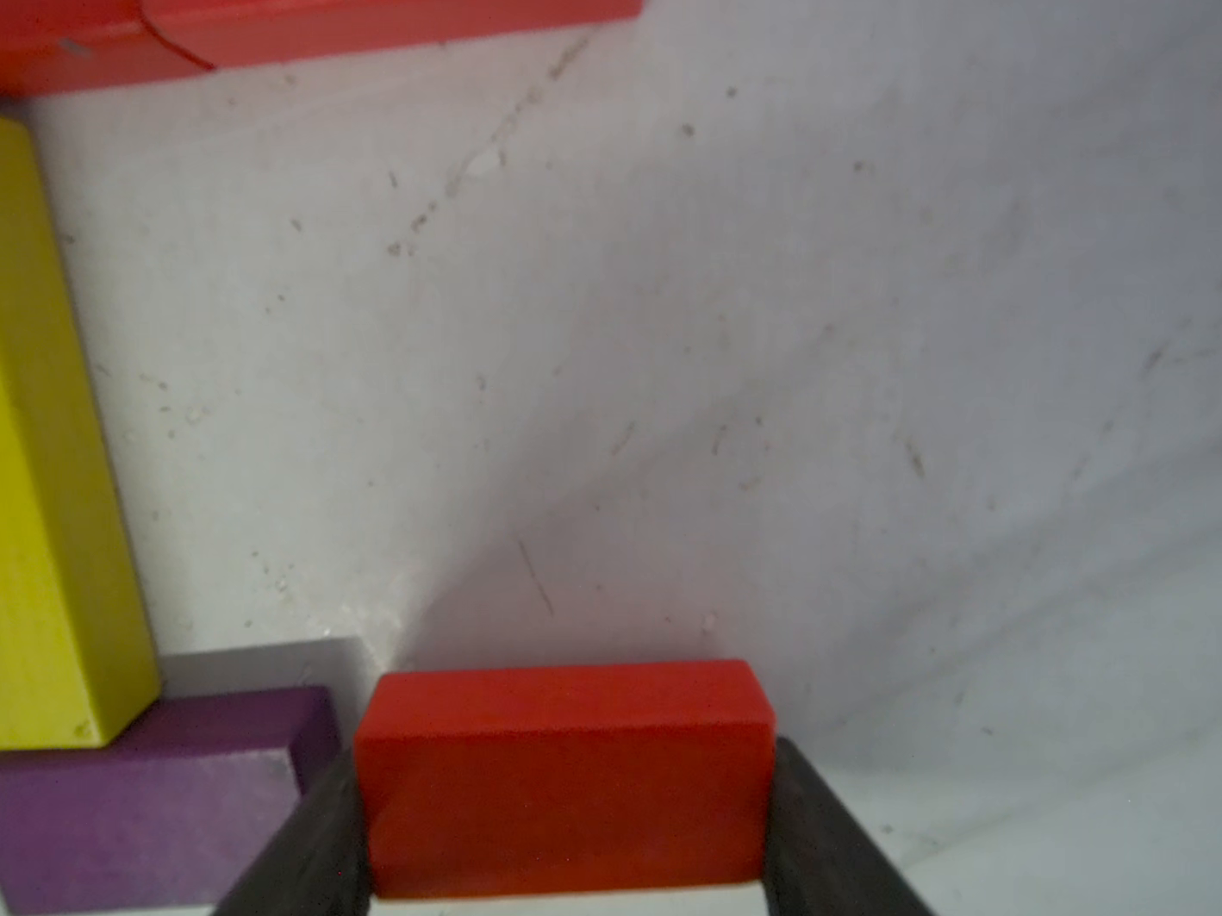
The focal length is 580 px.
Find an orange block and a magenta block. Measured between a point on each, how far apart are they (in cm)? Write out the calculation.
Orange block: pixel (551, 780), depth ≈ 8.4 cm
Magenta block: pixel (138, 823), depth ≈ 9.5 cm
Offset in the image plane ≈ 7.0 cm
Depth offset = 9.5 − 8.4 = 1.1 cm
Distance = √(offset in the image plane² + depth offset²) = √(7.0² + 1.1²) = 7.1 cm
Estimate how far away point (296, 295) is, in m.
0.091
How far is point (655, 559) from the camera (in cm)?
9.7
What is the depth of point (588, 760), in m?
0.083
